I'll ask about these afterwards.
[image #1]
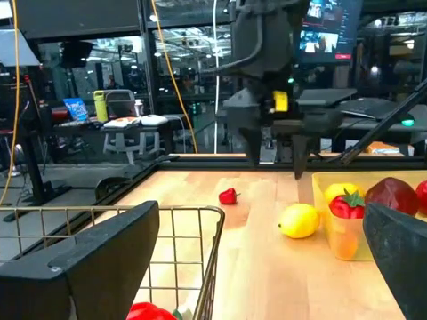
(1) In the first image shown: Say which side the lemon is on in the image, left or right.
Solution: right
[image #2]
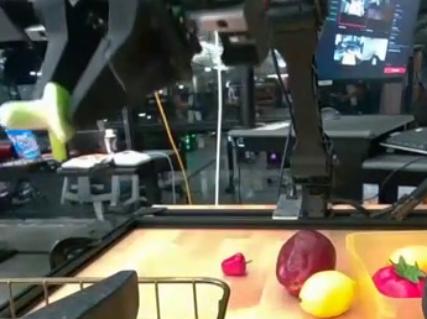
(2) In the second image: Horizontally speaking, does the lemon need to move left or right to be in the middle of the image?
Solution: left
